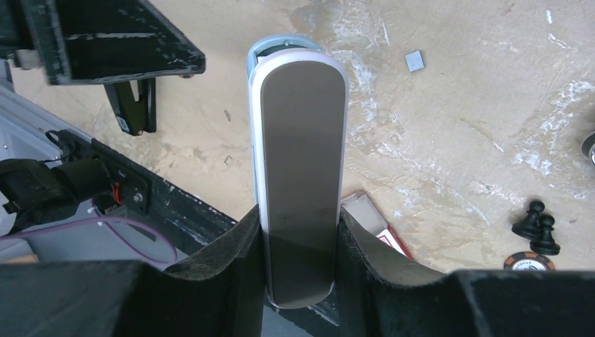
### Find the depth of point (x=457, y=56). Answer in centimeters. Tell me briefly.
Its depth is about 24.7 centimetres.

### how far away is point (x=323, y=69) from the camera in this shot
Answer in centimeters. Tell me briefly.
It's roughly 8.1 centimetres from the lens.

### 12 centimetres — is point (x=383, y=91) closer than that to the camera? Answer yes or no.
no

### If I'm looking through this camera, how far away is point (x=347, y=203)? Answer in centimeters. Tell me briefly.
That's 33.4 centimetres.

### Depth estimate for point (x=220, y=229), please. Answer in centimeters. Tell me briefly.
Its depth is about 43.9 centimetres.

